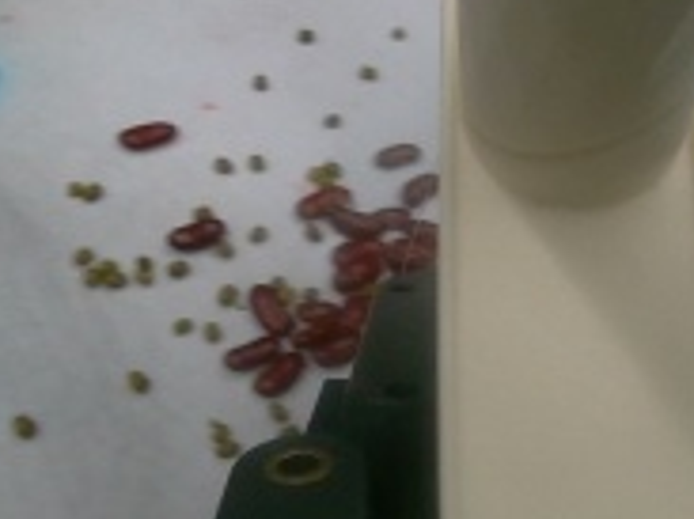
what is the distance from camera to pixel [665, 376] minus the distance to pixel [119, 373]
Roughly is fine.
around -14 cm
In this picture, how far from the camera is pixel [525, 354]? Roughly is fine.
around 8 cm
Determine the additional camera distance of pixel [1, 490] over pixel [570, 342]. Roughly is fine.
around 12 cm
